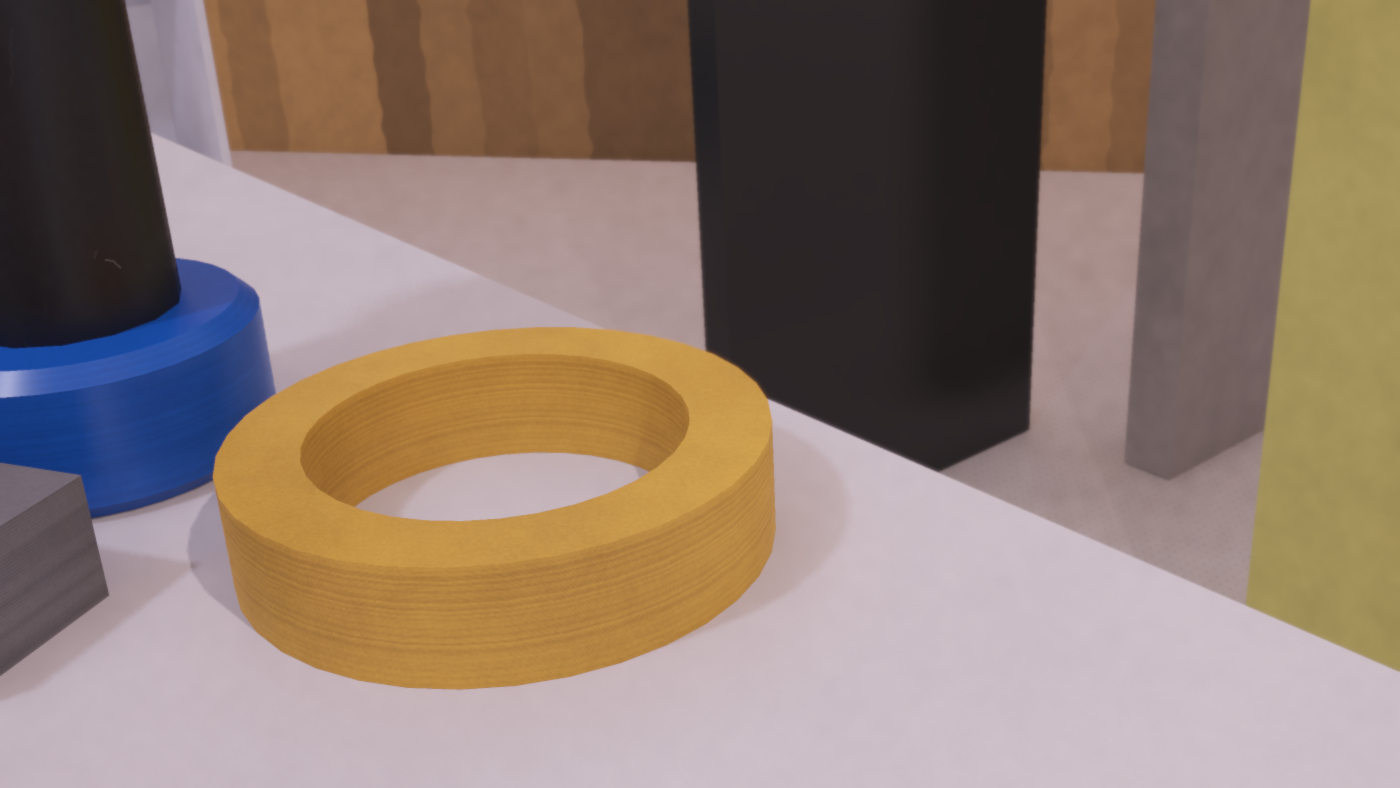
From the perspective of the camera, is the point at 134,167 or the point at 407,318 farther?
the point at 407,318

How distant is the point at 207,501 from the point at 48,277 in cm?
5.7

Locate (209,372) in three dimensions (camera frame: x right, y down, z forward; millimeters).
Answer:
(-105, -5, 333)

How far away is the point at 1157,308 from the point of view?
2.111 m

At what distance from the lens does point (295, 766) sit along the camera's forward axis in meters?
0.248

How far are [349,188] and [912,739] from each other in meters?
3.689

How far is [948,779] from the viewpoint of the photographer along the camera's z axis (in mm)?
237

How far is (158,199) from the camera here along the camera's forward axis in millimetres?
339

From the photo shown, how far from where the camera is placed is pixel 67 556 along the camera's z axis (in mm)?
289

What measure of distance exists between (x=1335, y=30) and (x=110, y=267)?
1.164 metres

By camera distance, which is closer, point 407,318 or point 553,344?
point 553,344

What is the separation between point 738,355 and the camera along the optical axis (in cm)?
191.5

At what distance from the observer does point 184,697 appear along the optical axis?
0.267 meters

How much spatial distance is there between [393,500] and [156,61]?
3.610 feet

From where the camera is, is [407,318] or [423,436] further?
[407,318]

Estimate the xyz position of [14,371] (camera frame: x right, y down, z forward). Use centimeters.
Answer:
(-13.9, -0.5, 31.6)

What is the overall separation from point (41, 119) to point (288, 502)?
0.099 metres

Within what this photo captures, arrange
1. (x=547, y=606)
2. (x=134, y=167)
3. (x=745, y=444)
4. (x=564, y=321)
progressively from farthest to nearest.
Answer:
(x=564, y=321) → (x=134, y=167) → (x=745, y=444) → (x=547, y=606)

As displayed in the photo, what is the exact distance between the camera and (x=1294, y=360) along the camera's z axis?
1381mm

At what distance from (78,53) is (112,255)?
0.139ft

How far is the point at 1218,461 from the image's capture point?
2234 millimetres

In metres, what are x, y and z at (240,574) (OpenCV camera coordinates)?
(-0.084, 0.033, 0.284)

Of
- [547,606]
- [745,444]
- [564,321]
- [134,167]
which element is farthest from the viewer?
[564,321]
